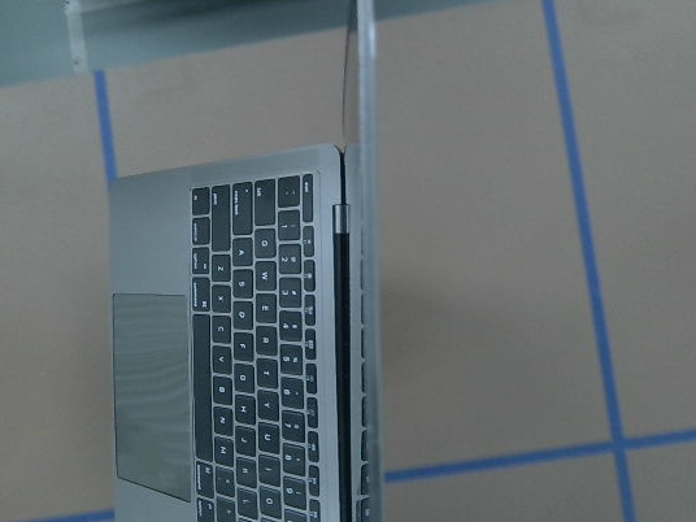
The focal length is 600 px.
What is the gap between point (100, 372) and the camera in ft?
1.712

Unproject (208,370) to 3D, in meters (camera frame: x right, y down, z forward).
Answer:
(-0.068, 0.053, 0.290)

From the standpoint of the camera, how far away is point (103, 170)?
20.74 inches

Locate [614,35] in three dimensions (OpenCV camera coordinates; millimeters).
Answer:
(227, -192, 524)

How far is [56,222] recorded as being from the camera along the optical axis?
20.76 inches

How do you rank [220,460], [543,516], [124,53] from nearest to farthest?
[220,460] → [543,516] → [124,53]

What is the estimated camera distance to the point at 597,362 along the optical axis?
513 mm

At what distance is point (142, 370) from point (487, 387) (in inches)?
12.02

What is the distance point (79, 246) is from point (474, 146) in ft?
1.168

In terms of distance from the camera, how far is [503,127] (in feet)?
1.717

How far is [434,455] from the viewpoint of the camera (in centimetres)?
51.2

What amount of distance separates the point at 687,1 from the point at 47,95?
1.839ft

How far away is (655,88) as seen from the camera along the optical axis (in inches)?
20.51

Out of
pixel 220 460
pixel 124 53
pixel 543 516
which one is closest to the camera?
pixel 220 460

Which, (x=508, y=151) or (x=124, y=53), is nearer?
(x=508, y=151)

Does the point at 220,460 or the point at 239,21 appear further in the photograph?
the point at 239,21

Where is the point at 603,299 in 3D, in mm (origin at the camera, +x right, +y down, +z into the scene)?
(215, 32, 515)

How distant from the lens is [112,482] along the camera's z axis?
0.517 meters

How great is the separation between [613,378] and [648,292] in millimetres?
78

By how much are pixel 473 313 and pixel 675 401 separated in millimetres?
182

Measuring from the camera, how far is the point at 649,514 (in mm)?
506

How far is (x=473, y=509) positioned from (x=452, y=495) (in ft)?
0.069
